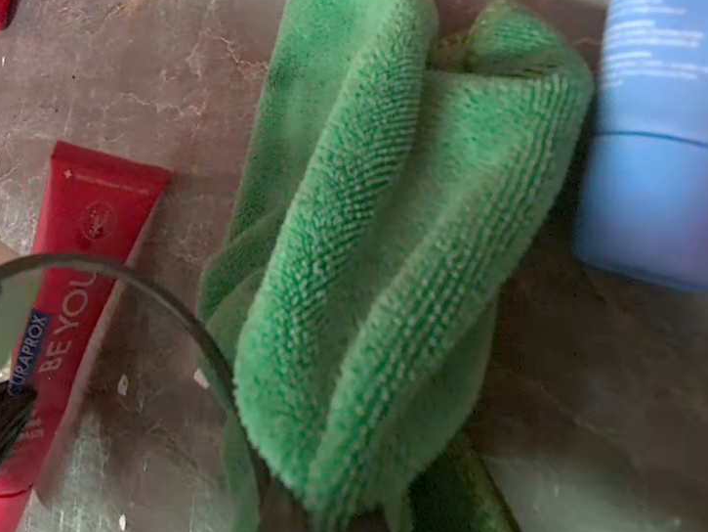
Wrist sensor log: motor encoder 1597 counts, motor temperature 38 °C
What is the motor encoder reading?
1597 counts
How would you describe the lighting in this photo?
The lighting is rather dim and uneven, with darker shadows toward the lower right.
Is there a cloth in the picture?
Yes, there is.
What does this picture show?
A folded green cloth is in the middle of a grey-brown, marble-like surface, with a red Curaprox tube on the left and a blue container on the right.
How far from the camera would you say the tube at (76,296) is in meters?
0.24
